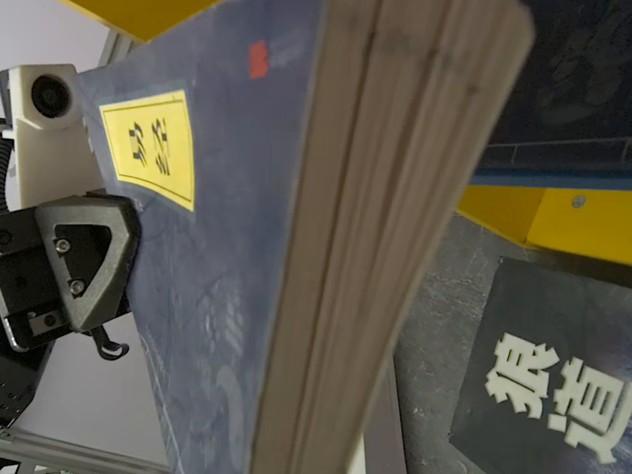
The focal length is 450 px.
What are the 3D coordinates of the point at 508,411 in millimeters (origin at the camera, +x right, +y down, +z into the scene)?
(134, 117, 341)

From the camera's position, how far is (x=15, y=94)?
0.732 feet

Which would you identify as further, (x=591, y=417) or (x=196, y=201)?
(x=591, y=417)

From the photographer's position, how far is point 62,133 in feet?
0.780

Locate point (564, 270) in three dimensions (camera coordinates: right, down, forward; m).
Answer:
(0.183, 0.024, 0.369)

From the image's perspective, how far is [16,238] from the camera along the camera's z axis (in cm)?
21.4

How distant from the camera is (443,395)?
420 mm

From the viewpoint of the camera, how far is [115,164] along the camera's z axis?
0.664 feet

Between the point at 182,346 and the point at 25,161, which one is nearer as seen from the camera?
the point at 182,346

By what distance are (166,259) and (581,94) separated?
0.559ft

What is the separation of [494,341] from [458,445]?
0.082 metres

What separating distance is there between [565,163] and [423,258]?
0.519ft

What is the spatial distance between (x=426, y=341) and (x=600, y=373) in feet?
0.578

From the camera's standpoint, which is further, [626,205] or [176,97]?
[626,205]

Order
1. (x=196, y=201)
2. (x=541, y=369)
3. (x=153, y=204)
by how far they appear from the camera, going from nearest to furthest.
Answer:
(x=196, y=201), (x=153, y=204), (x=541, y=369)

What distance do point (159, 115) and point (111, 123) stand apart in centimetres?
6.7

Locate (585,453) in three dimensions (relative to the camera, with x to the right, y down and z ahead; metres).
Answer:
(0.159, 0.122, 0.293)

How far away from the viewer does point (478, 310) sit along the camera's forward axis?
1.385 ft

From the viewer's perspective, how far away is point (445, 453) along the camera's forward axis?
1.299ft

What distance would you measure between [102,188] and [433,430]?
0.336 m

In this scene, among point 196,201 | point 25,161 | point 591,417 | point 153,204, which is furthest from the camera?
point 591,417

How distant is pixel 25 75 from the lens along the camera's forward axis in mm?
224

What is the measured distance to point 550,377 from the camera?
12.73 inches
